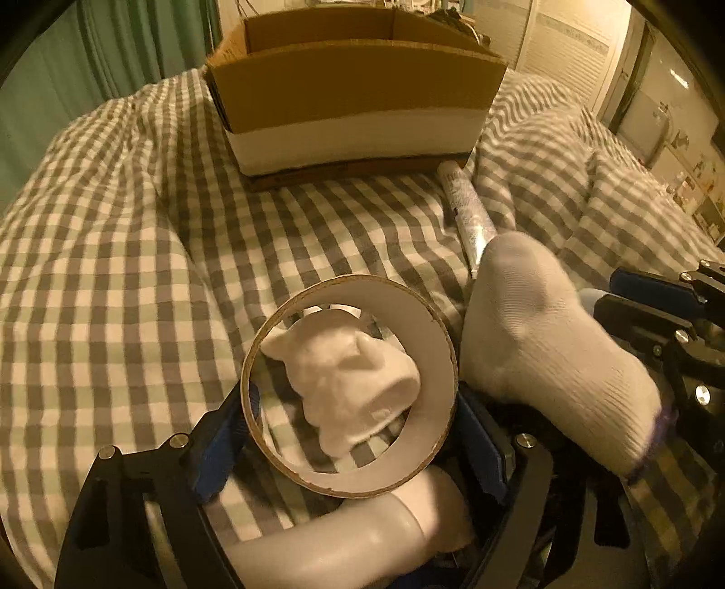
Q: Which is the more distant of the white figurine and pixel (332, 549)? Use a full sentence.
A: Between the white figurine and pixel (332, 549), the one lying at greater depth is the white figurine.
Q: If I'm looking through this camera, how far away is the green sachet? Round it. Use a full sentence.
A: This photo doesn't show any green sachet.
